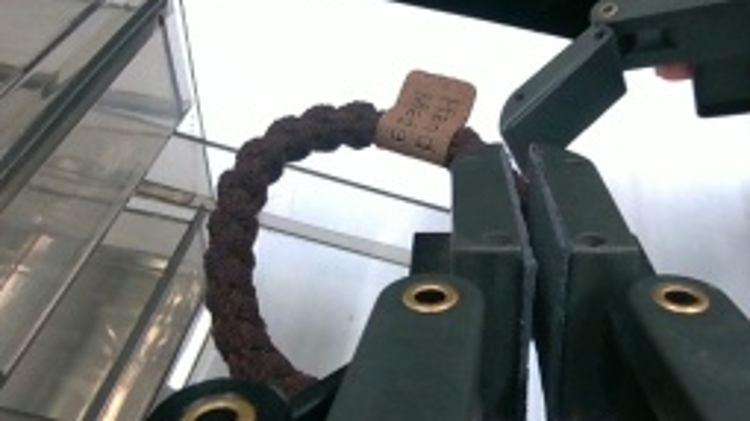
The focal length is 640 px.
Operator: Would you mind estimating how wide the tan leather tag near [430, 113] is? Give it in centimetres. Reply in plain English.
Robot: I'd estimate 1.5 centimeters.
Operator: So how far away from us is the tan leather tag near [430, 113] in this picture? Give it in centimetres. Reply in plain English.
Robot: Depth: 13.3 centimeters.
